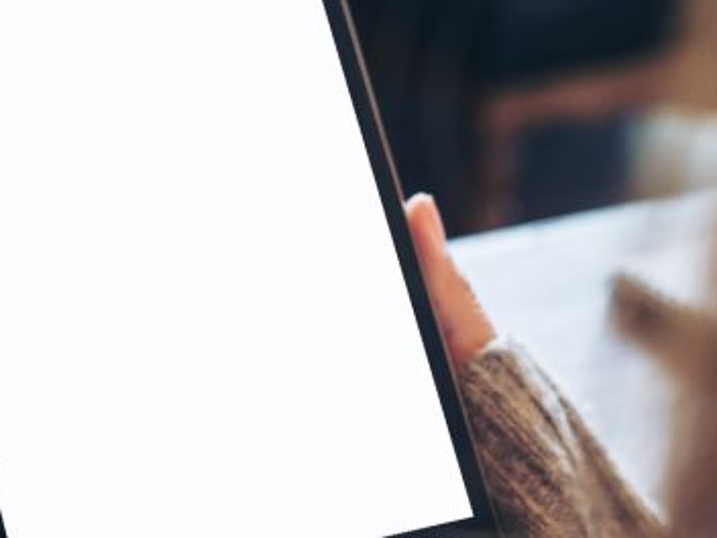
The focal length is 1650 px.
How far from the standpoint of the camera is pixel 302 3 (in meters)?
0.47

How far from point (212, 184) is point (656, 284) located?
0.19 metres

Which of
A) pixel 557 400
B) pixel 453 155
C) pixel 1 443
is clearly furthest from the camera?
pixel 453 155

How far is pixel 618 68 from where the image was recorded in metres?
1.86

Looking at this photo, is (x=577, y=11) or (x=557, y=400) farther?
(x=577, y=11)

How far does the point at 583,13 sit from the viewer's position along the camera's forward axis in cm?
183

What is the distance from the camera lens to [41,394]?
0.40 m

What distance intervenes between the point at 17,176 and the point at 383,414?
116 millimetres

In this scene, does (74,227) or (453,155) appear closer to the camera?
(74,227)

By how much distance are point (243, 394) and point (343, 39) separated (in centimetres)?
11

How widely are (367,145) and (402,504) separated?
0.10m

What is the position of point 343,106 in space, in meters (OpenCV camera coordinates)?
(0.00, -0.05, 0.47)

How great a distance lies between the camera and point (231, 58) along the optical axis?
0.46m

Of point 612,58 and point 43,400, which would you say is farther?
point 612,58

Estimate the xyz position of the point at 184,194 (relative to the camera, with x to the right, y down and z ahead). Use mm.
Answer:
(-46, -20, 437)

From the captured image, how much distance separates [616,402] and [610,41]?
123cm

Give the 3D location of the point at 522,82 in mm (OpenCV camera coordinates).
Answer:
(177, -201, 1791)

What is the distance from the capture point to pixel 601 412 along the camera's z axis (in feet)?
2.13

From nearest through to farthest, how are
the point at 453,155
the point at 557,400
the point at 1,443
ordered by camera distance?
1. the point at 1,443
2. the point at 557,400
3. the point at 453,155

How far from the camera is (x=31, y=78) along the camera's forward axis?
43cm

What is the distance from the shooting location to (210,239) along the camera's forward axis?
437mm

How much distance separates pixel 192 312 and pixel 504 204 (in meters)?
1.38

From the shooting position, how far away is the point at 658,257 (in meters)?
0.26
